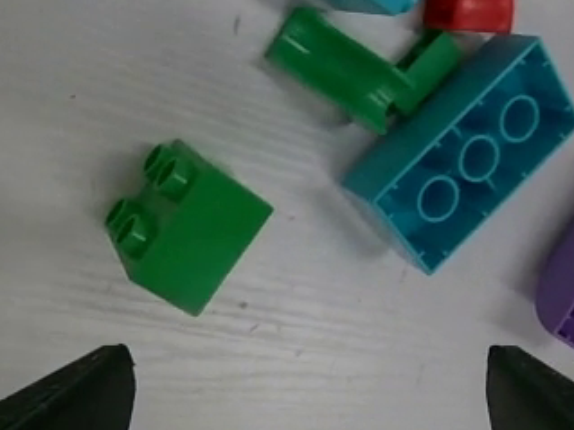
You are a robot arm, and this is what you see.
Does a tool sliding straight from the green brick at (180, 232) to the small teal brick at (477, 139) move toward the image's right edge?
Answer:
Yes
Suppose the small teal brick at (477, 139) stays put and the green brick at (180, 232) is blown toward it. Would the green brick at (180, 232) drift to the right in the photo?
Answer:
Yes
